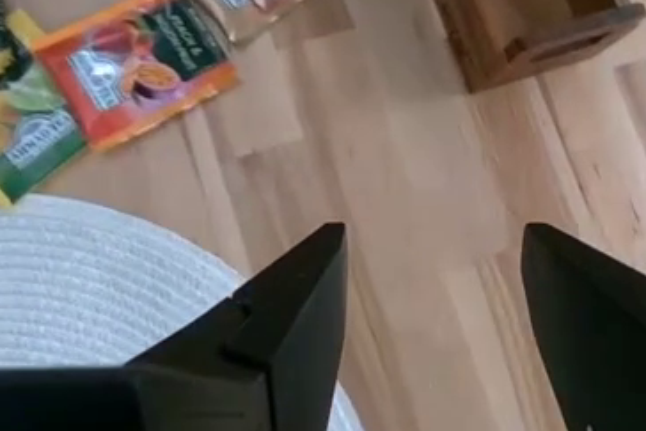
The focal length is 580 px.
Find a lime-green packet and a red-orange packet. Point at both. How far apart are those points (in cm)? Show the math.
Lime-green packet: at (2, 125), depth ≈ 26.2 cm
Red-orange packet: at (137, 62), depth ≈ 27.9 cm
Gap in the image plane ≈ 6.3 cm
Depth gap = 27.9 - 26.2 = 1.7 cm
Total distance = sqrt(gap in the image plane^2 + depth gap^2) = sqrt(6.3^2 + 1.7^2) = 6.5 cm
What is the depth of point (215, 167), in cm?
27.9
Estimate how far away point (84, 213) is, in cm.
26.2
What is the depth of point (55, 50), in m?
0.273
